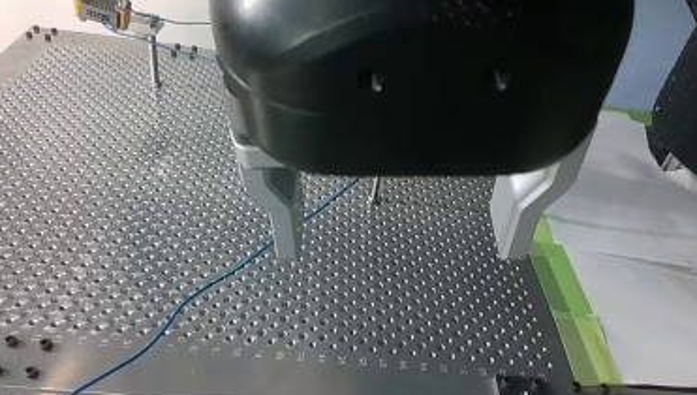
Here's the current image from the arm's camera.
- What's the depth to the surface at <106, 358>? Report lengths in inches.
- About 20.0 inches from the camera.
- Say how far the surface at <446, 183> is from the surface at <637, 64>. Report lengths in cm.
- My estimate is 67.5 centimetres.
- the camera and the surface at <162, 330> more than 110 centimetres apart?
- nope
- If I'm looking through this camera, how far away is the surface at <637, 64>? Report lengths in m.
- It's 1.217 metres away.
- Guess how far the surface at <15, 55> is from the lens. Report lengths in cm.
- Depth: 93.3 centimetres.
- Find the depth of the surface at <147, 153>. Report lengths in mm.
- 768 millimetres, roughly.
